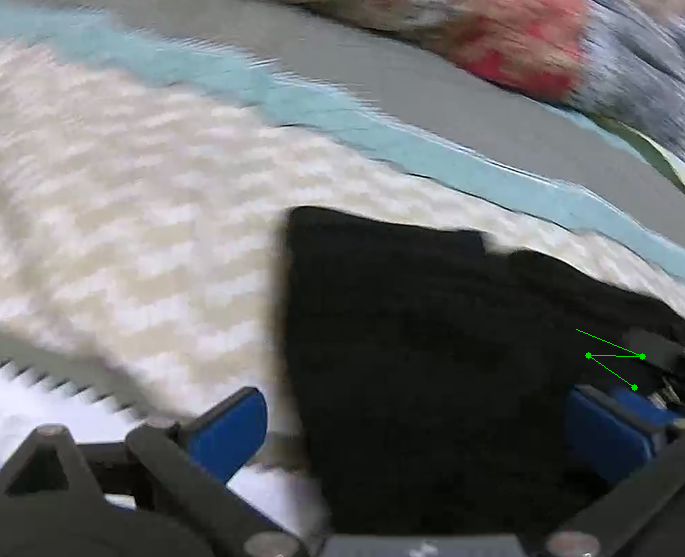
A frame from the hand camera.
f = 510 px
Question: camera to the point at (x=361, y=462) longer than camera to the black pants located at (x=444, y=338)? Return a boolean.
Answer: False

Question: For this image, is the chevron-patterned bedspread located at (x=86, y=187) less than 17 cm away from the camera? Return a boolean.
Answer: False

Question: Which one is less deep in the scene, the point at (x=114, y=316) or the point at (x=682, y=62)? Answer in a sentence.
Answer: The point at (x=114, y=316) is the nearer one.

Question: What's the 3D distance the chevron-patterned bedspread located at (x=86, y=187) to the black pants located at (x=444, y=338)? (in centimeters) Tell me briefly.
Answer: Around 21.8 cm.

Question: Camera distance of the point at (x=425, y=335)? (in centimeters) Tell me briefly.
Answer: About 26.1 cm.

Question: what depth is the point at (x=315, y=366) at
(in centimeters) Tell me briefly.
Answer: Close to 23.3 cm.

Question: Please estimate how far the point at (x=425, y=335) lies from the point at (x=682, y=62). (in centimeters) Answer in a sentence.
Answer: My estimate is 105.2 cm.

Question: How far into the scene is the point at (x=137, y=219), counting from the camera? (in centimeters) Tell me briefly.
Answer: Approximately 26.5 cm.

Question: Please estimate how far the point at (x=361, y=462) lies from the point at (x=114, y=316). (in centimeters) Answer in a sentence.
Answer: That's roughly 13.0 cm.

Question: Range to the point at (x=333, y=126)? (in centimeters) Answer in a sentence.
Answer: The point at (x=333, y=126) sits about 43.0 cm away.

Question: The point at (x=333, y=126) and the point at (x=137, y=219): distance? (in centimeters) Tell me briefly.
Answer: approx 21.8 cm

